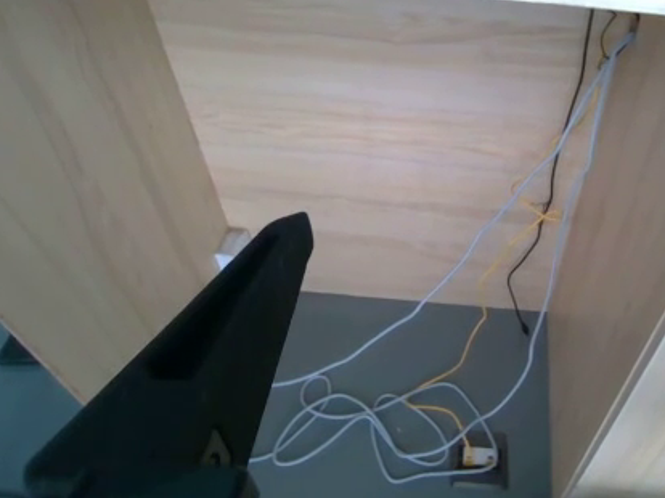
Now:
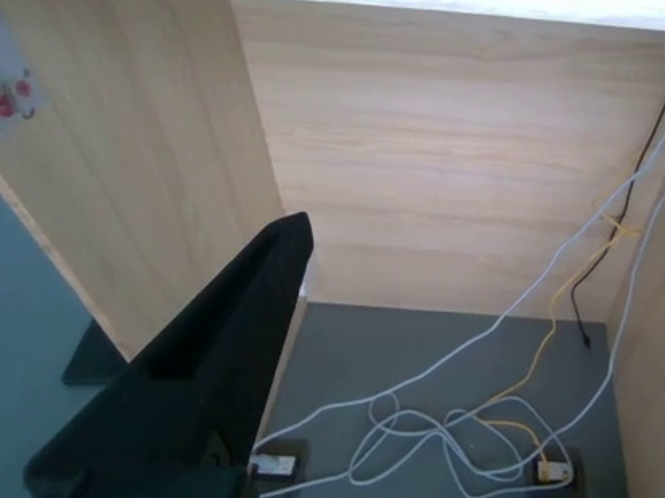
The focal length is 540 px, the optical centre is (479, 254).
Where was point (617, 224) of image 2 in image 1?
[539, 210]
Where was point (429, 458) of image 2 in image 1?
[355, 441]
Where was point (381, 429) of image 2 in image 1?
[310, 412]
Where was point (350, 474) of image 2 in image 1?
[275, 456]
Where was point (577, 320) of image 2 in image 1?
[514, 308]
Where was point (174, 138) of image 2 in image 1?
[67, 115]
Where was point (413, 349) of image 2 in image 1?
[350, 334]
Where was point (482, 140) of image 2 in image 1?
[402, 124]
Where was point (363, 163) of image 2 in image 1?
[289, 146]
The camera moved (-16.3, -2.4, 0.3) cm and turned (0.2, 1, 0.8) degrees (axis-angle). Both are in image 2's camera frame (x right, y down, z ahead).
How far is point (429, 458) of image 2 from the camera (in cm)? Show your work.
In image 1: (355, 441)
Lens distortion: small
With the camera's turn undone = (355, 441) rotated by (-0.2, -1, -0.8) degrees = (348, 446)
Disparity in x = 348 - 429 = -81 px
Pixels from centre = 348 - 479 = -131 px
Depth = (focal length * move right - pixels from centre * move ahead) / disparity = (540 * (-16.3) - (-131) * 0.3) / (-81) = (-8802 - (-39.3)) / (-81) = -8762.7 / (-81) = 108.2 cm
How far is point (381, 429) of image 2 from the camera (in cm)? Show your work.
In image 1: (310, 412)
Lens distortion: small
With the camera's turn undone = (310, 412) rotated by (-0.2, -1, -0.8) degrees = (302, 417)
Disparity in x = 302 - 381 = -79 px
Pixels from centre = 302 - 479 = -177 px
Depth = (focal length * move right - pixels from centre * move ahead) / disparity = (540 * (-16.3) - (-177) * 0.3) / (-79) = (-8802 - (-53.1)) / (-79) = -8748.9 / (-79) = 110.7 cm
